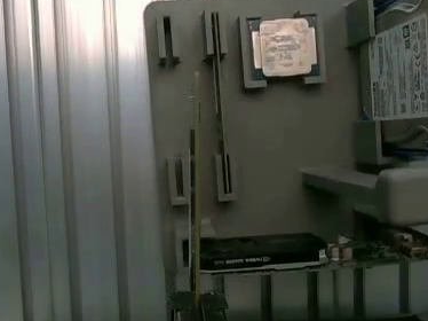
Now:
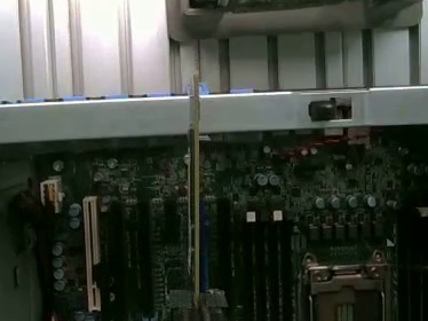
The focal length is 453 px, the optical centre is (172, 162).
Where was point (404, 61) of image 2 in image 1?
[394, 287]
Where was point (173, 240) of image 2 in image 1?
out of view
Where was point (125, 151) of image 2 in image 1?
out of view
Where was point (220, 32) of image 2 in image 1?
hidden
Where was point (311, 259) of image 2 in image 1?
out of view
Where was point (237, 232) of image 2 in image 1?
out of view
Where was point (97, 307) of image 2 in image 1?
out of view
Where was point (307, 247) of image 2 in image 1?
out of view
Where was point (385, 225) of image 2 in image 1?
out of view
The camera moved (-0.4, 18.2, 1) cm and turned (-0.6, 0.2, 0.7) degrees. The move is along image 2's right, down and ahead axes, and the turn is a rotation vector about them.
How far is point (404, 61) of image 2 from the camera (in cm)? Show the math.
In image 1: (394, 287)
Lens distortion: small
With the camera's turn undone = (394, 287) rotated by (0.6, -0.2, -0.7) degrees = (393, 279)
Shift in y = 279 − 61 = 218 px
Pixels from centre = 279 − 162 = 117 px
Depth = (focal length × move down − pixels from centre × move ahead) / shift = (453 × 18.2 − 117 × 1) / 218 = (8244.6 − 117) / 218 = 8127.6 / 218 = 37.3 cm
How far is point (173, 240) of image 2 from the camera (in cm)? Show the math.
In image 1: out of view, so can't triangulate
Depth by eye ≈ 35.6 cm
